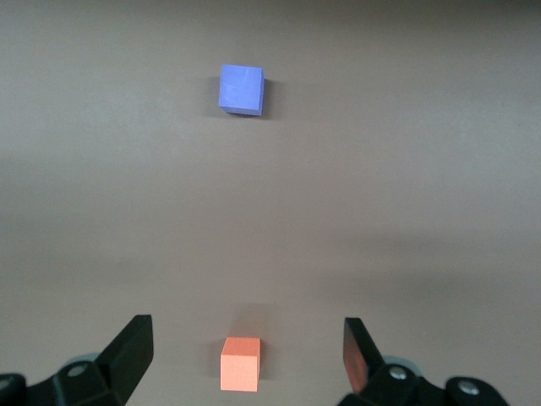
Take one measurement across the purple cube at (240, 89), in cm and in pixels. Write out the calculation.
Actual span ≈ 6.5 cm
Edges: (219, 88), (264, 92)
Apparent span = √((264 - 219)² + (92 - 88)²) = 45 px
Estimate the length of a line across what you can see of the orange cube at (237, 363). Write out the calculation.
Actual span ≈ 6.5 cm
Edges: (219, 363), (259, 365)
Apparent span = √((259 - 219)² + (365 - 363)²) = 40 px
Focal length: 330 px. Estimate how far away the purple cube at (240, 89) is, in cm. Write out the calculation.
Depth = focal length × actual span / apparent span = 330 × 6.5 / 45 = 47.7 cm
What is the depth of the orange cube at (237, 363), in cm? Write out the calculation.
Depth = focal length × actual span / apparent span = 330 × 6.5 / 40 = 53.6 cm
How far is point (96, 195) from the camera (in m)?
0.556
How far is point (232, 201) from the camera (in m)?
0.552
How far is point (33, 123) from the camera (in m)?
0.541
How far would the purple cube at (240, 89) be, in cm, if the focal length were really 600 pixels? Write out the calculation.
Depth = focal length × actual span / apparent span = 600 × 6.5 / 45 = 86.7 cm
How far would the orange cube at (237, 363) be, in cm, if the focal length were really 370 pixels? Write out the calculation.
Depth = focal length × actual span / apparent span = 370 × 6.5 / 40 = 60.1 cm
